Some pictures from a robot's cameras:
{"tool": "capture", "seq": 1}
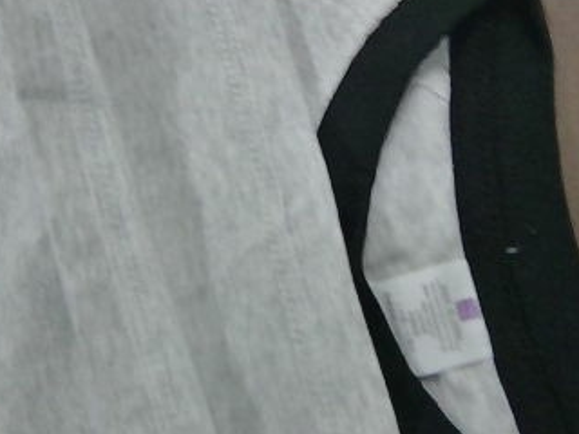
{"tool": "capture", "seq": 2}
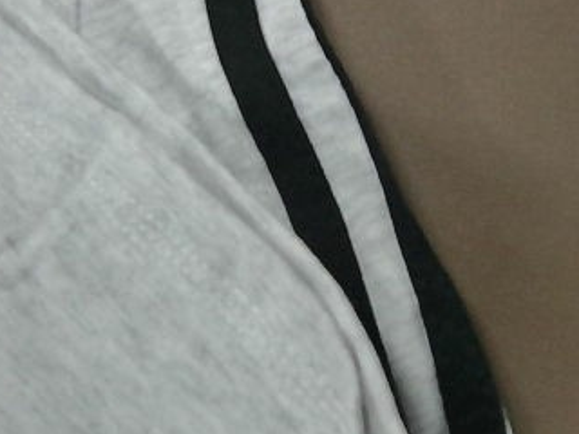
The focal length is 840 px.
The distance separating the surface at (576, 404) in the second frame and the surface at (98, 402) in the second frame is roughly 10.4 centimeters.
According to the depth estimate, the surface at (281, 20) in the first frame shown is 24.0 centimeters from the camera.
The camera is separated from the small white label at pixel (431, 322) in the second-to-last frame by 21.8 centimeters.
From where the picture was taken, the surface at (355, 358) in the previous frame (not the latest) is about 21.6 centimeters away.
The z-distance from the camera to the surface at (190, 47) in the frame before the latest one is 24.6 centimeters.
